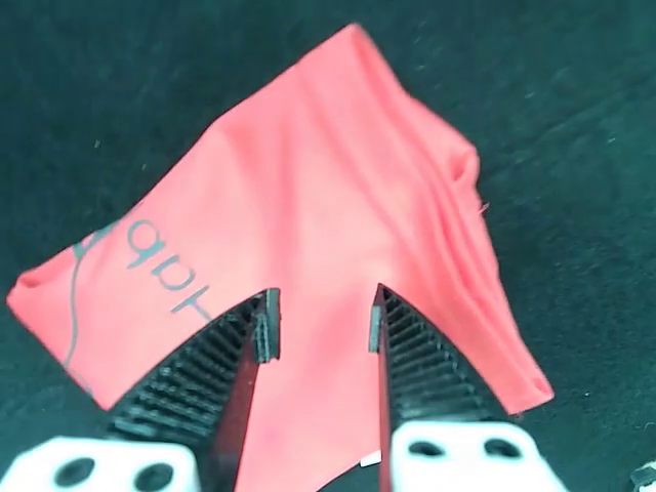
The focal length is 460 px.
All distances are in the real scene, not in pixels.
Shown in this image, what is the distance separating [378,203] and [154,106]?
0.090 meters

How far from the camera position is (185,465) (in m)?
0.071

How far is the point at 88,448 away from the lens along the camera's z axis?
0.072 m

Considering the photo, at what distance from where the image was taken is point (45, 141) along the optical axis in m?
0.176

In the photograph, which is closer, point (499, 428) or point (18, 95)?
point (499, 428)

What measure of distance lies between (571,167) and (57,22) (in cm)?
19.3

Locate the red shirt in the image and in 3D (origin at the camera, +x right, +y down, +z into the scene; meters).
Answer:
[338,195], at (0.008, -0.017, 0.176)

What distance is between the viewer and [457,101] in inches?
6.66

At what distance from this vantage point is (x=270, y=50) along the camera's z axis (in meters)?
0.166

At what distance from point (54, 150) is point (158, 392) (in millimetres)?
128

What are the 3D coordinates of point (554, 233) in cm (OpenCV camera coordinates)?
(9.3, -0.2, 18.3)

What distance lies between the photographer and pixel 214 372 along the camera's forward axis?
0.096 m

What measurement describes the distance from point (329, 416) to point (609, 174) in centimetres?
14.7

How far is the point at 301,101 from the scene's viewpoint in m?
0.170

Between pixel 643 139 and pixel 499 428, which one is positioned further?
pixel 643 139

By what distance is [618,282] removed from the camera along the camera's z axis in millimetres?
189

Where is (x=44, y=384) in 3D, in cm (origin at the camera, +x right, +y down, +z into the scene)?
(-12.1, 6.5, 20.8)
